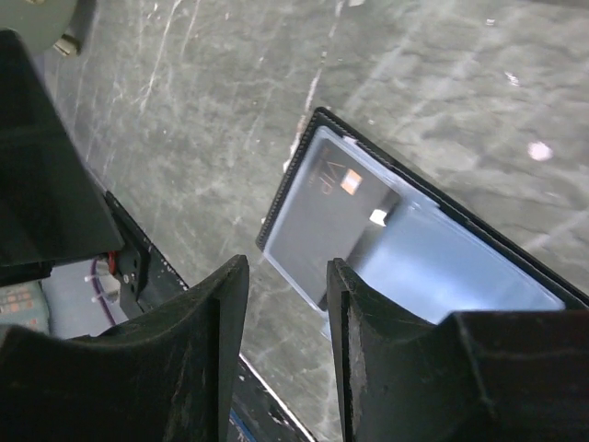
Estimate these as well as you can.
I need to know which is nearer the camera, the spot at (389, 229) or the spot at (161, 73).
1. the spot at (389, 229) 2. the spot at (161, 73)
1

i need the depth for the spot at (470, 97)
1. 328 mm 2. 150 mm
2

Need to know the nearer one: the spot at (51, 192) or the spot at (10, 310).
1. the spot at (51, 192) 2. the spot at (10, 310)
1

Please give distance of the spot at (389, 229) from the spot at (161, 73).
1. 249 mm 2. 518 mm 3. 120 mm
1

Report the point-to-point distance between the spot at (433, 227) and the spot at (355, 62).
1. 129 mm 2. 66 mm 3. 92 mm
3

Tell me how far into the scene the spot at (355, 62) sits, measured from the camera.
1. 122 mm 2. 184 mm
2

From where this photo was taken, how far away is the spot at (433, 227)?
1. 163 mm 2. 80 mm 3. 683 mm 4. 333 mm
1

